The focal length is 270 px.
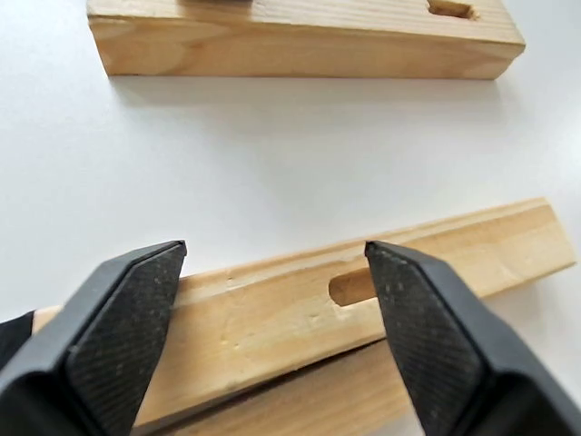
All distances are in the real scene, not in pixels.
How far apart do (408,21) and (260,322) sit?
6.92 inches

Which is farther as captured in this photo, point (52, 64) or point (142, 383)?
point (52, 64)

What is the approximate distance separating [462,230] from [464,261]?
0.015 m

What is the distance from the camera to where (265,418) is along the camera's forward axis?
0.320 feet

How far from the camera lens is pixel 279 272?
0.105m

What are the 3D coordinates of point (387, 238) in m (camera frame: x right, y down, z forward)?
(0.045, 0.002, 0.122)

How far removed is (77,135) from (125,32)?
0.048 meters

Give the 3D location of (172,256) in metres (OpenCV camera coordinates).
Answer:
(-0.036, 0.007, 0.088)

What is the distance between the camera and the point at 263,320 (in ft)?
0.324

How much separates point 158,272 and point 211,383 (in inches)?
1.60

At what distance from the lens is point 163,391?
0.086m

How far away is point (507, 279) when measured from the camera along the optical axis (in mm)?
130

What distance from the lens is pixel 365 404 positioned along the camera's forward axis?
0.107m

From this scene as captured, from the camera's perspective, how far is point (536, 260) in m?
0.136

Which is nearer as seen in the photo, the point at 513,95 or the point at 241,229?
the point at 241,229

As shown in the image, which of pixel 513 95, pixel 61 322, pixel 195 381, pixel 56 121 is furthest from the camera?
pixel 513 95

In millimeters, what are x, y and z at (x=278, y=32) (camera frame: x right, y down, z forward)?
(-4, -95, 130)

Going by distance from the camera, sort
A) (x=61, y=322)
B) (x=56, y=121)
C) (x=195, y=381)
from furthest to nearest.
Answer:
1. (x=56, y=121)
2. (x=195, y=381)
3. (x=61, y=322)

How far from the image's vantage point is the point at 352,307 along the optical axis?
10.8 cm

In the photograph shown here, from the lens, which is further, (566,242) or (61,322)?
(566,242)

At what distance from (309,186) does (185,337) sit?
0.089 m

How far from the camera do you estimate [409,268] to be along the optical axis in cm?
7.2

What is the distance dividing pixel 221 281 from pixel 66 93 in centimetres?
11.4
